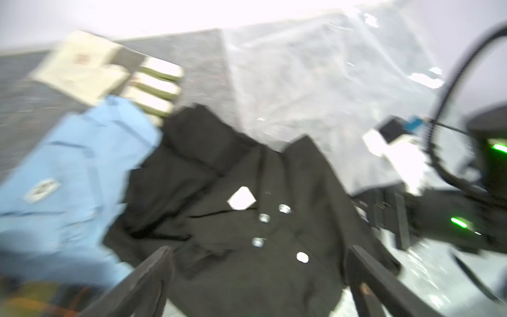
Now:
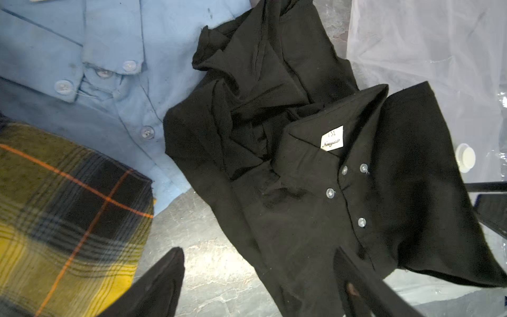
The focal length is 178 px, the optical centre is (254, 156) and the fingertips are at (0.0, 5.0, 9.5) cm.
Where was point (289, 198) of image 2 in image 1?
[212, 263]
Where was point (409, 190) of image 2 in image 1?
[323, 213]
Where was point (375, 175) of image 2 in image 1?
[295, 210]
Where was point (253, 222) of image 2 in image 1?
[181, 296]
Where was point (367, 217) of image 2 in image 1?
[304, 250]
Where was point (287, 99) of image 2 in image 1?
[196, 186]
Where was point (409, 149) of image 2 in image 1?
[312, 180]
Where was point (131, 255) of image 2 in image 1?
out of view
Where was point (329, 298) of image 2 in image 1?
out of view
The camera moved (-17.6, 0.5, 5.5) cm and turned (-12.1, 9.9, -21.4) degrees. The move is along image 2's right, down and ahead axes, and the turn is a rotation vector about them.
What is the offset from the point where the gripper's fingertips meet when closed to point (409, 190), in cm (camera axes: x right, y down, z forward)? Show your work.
In image 1: (323, 213)
Lens distortion: small
Without the rotation = (323, 213) rotated by (12.1, -9.9, 21.4) degrees = (271, 187)
Shift in x = 271 - 409 = -138 px
Pixels from centre = 271 - 254 = 17 px
Depth = (focal length * move right - pixels from centre * move ahead) / shift = (178 * (-17.6) - 17 * 5.5) / (-138) = (-3132.8 - 93.5) / (-138) = -3226.3 / (-138) = 23.4 cm
Right of the camera: about 20.5 cm
Down from the camera: about 4.2 cm
Offset = (right, down, depth) - fingertips = (20.5, 4.2, 23.4) - (0.0, 5.0, 9.5) = (20.5, -0.8, 13.9) cm
If I closed now, would that point be between the fingertips? no
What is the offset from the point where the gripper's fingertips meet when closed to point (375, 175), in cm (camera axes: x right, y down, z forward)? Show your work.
In image 1: (295, 210)
Lens distortion: small
Without the rotation = (295, 210) rotated by (12.1, -9.9, 21.4) degrees = (249, 176)
Shift in x = 249 - 375 = -126 px
Pixels from centre = 249 - 254 = -5 px
Depth = (focal length * move right - pixels from centre * move ahead) / shift = (178 * (-17.6) - (-5) * 5.5) / (-126) = (-3132.8 - (-27.5)) / (-126) = -3105.3 / (-126) = 24.6 cm
Right of the camera: about 16.8 cm
Down from the camera: about 2.4 cm
Offset = (right, down, depth) - fingertips = (16.8, 2.4, 24.6) - (0.0, 5.0, 9.5) = (16.8, -2.6, 15.1) cm
If I closed now, would that point be between the fingertips? no
